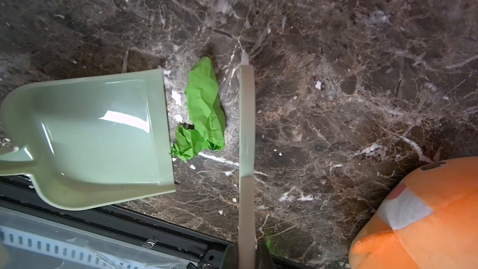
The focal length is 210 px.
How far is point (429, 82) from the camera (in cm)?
20.1
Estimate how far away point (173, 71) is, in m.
0.19
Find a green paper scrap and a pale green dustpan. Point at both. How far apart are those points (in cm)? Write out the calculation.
Green paper scrap: pixel (198, 139), depth ~ 22.0 cm
Pale green dustpan: pixel (87, 128), depth ~ 20.1 cm
Offset across the image ~ 10.4 cm
Depth offset = 22.0 - 20.1 = 1.9 cm
Total distance = sqrt(offset across the image**2 + depth offset**2) = sqrt(10.4**2 + 1.9**2) = 10.6 cm
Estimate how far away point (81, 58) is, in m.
0.19
